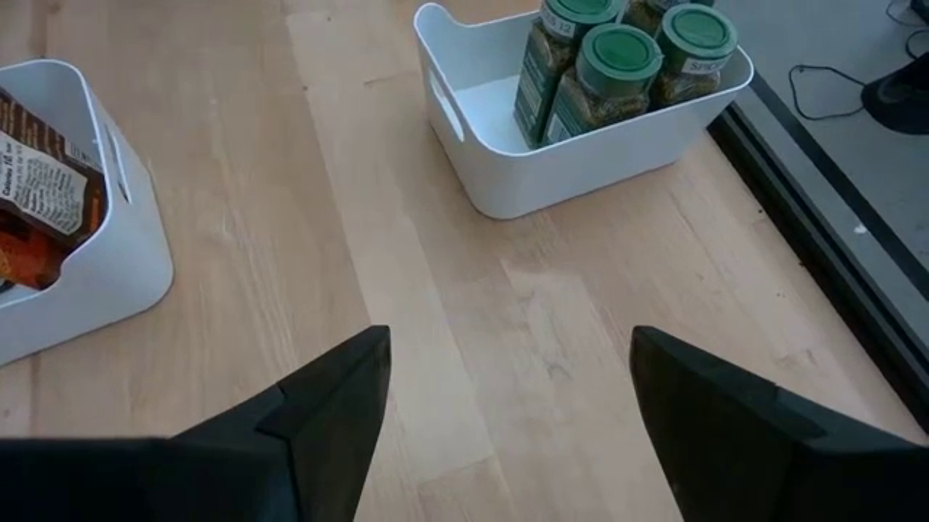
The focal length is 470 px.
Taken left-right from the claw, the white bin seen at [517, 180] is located 18 mm to the right.
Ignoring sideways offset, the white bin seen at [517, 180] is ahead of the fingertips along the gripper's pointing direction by 183 mm.
